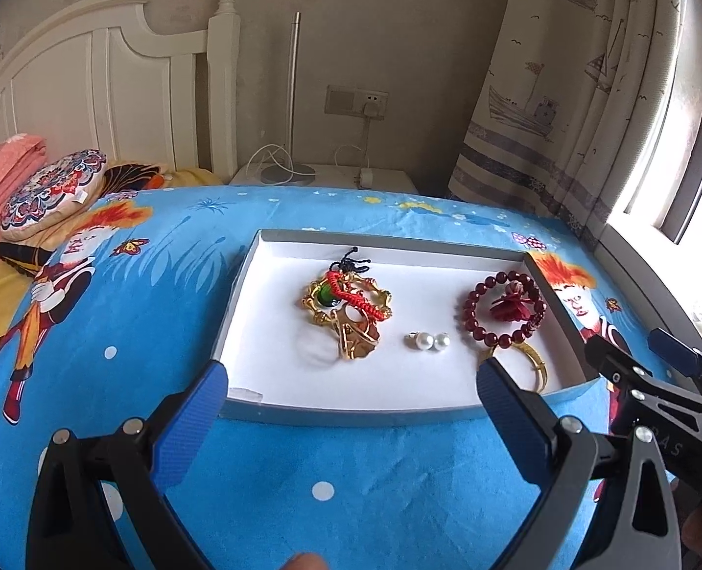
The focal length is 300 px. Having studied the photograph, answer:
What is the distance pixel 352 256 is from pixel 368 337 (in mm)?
100

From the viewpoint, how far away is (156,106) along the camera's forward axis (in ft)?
2.080

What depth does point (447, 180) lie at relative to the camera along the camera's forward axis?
0.923m

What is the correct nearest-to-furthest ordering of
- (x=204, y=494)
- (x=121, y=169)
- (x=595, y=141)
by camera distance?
(x=204, y=494), (x=595, y=141), (x=121, y=169)

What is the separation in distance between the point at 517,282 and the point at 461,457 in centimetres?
15.8

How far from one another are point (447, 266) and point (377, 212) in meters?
0.118

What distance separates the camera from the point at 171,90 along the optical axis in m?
0.613

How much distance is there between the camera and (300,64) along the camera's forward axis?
0.659 meters

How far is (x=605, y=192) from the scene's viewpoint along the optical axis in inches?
13.76

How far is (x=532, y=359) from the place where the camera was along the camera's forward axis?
22.5 centimetres

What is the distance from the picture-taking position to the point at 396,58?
0.661 meters

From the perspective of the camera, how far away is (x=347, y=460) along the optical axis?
16.1 centimetres

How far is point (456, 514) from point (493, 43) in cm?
103.8

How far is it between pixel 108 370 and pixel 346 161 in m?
0.841

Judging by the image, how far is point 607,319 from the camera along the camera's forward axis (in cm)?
27.8

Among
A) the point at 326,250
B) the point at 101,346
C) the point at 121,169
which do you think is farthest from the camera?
the point at 121,169

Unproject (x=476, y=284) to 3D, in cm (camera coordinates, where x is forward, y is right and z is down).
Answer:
(29.1, 12.9, 0.0)

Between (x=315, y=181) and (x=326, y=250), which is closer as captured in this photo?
(x=326, y=250)

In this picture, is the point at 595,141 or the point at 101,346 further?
the point at 595,141

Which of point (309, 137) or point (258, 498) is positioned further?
point (309, 137)

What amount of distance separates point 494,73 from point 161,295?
0.751 meters

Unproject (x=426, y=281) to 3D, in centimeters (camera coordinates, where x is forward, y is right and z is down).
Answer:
(28.6, 7.3, -0.3)

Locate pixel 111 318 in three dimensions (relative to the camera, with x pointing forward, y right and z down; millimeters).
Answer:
(205, -212, 31)
